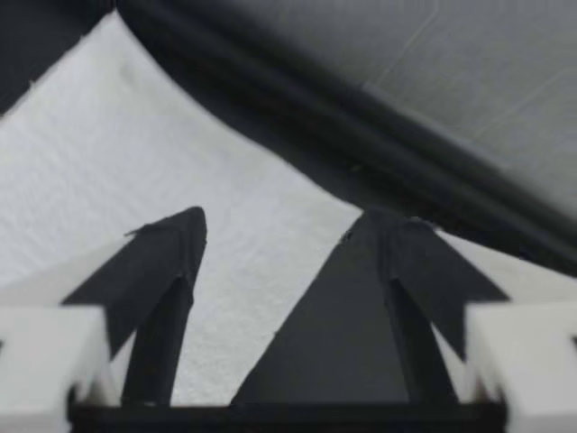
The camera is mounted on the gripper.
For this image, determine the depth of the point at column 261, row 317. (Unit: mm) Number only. 249
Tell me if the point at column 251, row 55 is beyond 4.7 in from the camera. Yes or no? Yes.
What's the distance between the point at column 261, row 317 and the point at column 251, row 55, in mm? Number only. 120
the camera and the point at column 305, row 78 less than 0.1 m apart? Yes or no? No.
